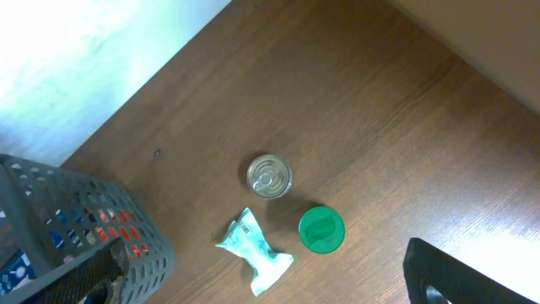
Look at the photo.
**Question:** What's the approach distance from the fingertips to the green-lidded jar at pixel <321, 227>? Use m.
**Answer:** 0.237

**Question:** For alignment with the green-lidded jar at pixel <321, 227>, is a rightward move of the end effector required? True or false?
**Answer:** True.

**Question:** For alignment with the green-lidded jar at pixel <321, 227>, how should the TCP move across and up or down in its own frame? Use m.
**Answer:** right 0.075; down 0.188

